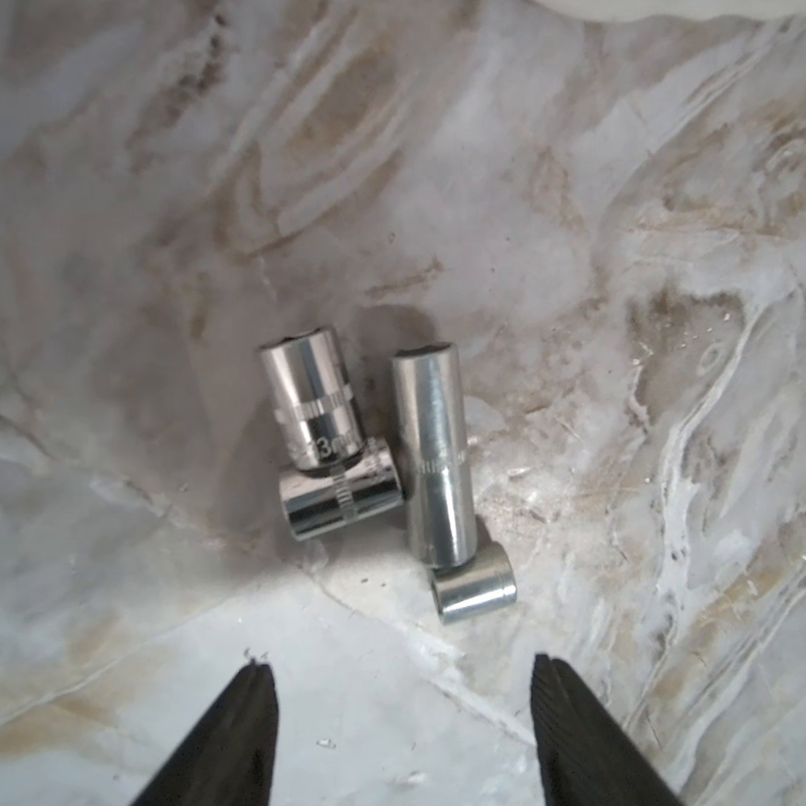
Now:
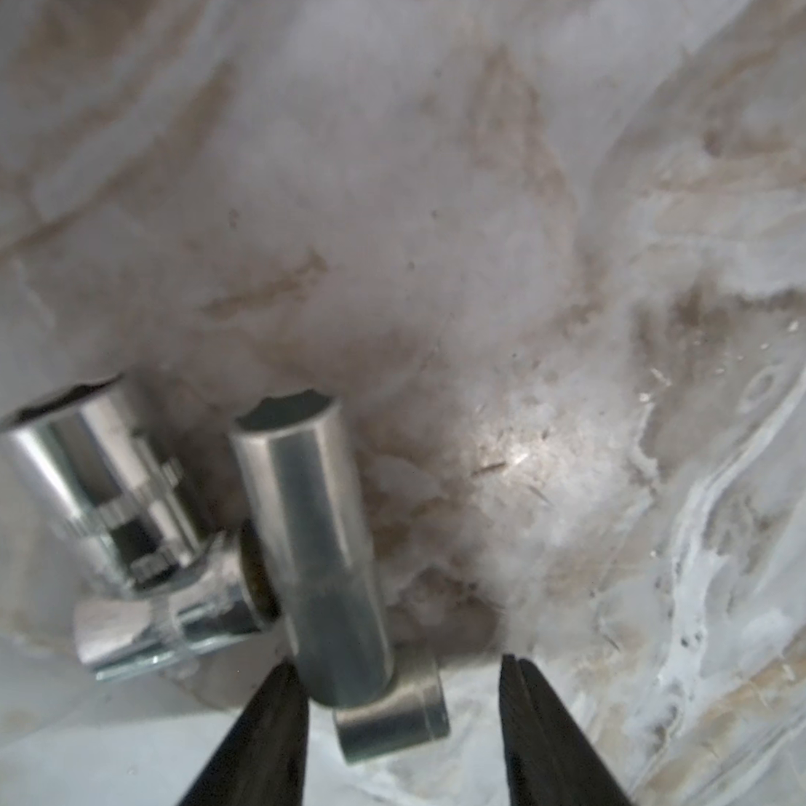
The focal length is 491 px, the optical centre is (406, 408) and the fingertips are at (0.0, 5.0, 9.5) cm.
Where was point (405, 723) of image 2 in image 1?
[486, 587]
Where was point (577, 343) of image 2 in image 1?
[592, 323]
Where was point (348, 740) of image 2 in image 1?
[444, 598]
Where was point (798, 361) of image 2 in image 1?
[732, 340]
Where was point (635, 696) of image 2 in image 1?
[641, 603]
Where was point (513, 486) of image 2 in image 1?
[552, 422]
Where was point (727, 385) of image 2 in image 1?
[689, 356]
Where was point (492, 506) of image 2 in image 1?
[538, 437]
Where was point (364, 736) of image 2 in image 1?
[457, 595]
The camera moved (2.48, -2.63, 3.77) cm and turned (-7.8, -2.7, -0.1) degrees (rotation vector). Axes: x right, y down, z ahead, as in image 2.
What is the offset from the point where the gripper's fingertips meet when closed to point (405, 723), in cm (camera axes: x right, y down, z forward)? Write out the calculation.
In image 1: (486, 587)
Lens distortion: small
With the camera's turn undone = (486, 587) rotated by (7.8, 2.7, 0.1) degrees = (506, 516)
Disparity in y = 516 - 723 = -207 px
Pixels from centre = 516 - 408 = 108 px
Depth = (focal length * move down - pixels from centre * move ahead) / disparity = (491 * (-2.63) - 108 * 3.77) / (-207) = (-1291.33 - 407.16) / (-207) = -1698.49 / (-207) = 8.2 cm
Right of the camera ≈ 0.0 cm
Down from the camera ≈ 4.9 cm
From the fingertips = (right, down, depth) - fingertips = (0.0, 4.9, 8.2) - (0.0, 5.0, 9.5) = (0.0, -0.1, -1.3) cm
Between the fingers? yes
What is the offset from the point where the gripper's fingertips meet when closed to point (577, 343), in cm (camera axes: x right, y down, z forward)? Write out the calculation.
In image 1: (592, 323)
Lens distortion: small
With the camera's turn undone = (592, 323) rotated by (7.8, 2.7, 0.1) degrees = (626, 250)
Disparity in y = 250 - 343 = -93 px
Pixels from centre = 250 - 408 = -158 px
Depth = (focal length * move down - pixels from centre * move ahead) / disparity = (491 * (-2.63) - (-158) * 3.77) / (-93) = (-1291.33 - (-595.66)) / (-93) = -695.67 / (-93) = 7.5 cm
Right of the camera = (x - centre x) * depth / focal length = (577 - 406) * 7.5 / 491 = 2.6 cm
Down from the camera = (y - centre y) * depth / focal length = (343 - 408) * 7.5 / 491 = -1.0 cm
From the fingertips = (right, down, depth) - fingertips = (2.6, -1.0, 7.5) - (0.0, 5.0, 9.5) = (2.6, -6.0, -2.0) cm
Between the fingers? no
